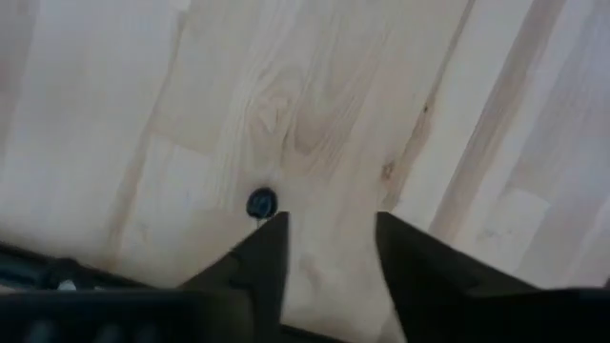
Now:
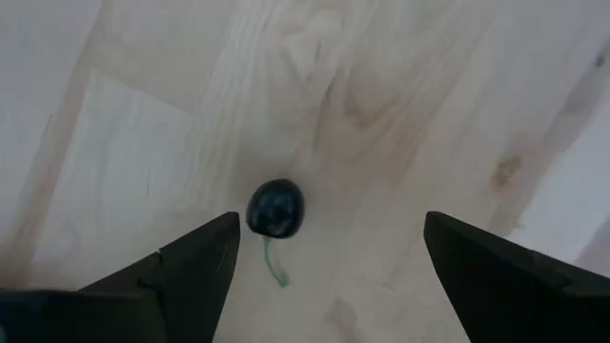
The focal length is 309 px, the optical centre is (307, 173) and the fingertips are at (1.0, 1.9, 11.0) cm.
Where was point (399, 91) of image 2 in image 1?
[324, 132]
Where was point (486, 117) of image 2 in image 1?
[373, 142]
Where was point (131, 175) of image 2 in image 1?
[176, 192]
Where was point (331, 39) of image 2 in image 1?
[284, 109]
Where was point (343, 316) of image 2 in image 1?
[307, 262]
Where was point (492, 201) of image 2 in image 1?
[382, 188]
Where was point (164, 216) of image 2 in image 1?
[197, 214]
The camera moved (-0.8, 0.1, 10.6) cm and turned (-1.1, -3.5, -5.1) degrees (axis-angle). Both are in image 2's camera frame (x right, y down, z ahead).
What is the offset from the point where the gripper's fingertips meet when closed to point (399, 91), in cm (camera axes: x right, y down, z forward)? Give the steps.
Match in image 1: (324, 132)
Lens distortion: small
Without the rotation = (324, 132) rotated by (1.1, 3.5, 5.1) degrees = (347, 128)
Disparity in x = 347 - 399 = -52 px
Pixels from centre = 347 - 307 = 40 px
Depth = (focal length * move right - pixels from centre * move ahead) / disparity = (309 * (-0.8) - 40 * 10.6) / (-52) = (-247.2 - 424) / (-52) = -671.2 / (-52) = 12.9 cm
Right of the camera = (x - centre x) * depth / focal length = (399 - 307) * 12.9 / 309 = 3.8 cm
Down from the camera = (y - centre y) * depth / focal length = (91 - 173) * 12.9 / 309 = -3.4 cm
Offset = (right, down, depth) - fingertips = (3.8, -3.4, 12.9) - (1.0, 1.9, 11.0) = (2.8, -5.3, 1.9) cm
Between the fingers? no
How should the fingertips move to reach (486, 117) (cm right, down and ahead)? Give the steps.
Match in image 1: (373, 142)
Lens distortion: small
Without the rotation = (373, 142) rotated by (1.1, 3.5, 5.1) degrees = (396, 142)
Disparity in x = 396 - 486 = -90 px
Pixels from centre = 396 - 307 = 89 px
Depth = (focal length * move right - pixels from centre * move ahead) / disparity = (309 * (-0.8) - 89 * 10.6) / (-90) = (-247.2 - 943.4) / (-90) = -1190.6 / (-90) = 13.2 cm
Right of the camera = (x - centre x) * depth / focal length = (486 - 307) * 13.2 / 309 = 7.6 cm
Down from the camera = (y - centre y) * depth / focal length = (117 - 173) * 13.2 / 309 = -2.4 cm
Offset = (right, down, depth) - fingertips = (7.6, -2.4, 13.2) - (1.0, 1.9, 11.0) = (6.6, -4.3, 2.2) cm
Between the fingers? no
